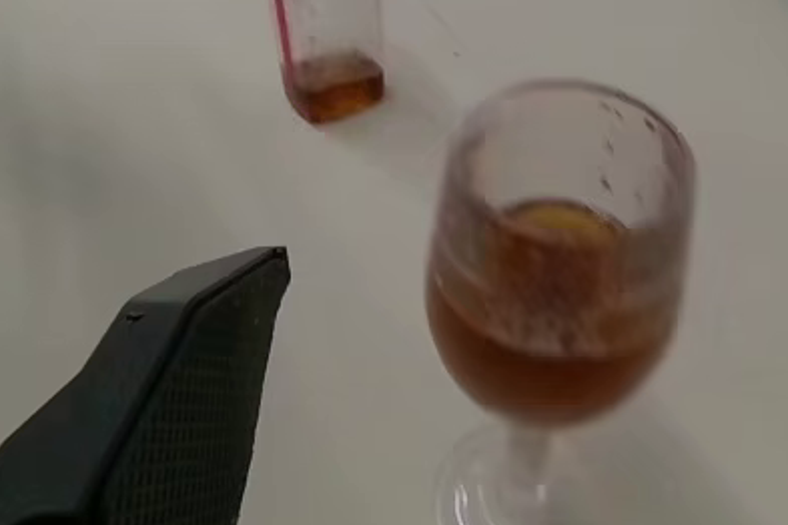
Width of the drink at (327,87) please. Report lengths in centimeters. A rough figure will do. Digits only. 6
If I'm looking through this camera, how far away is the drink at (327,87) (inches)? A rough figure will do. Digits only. 18
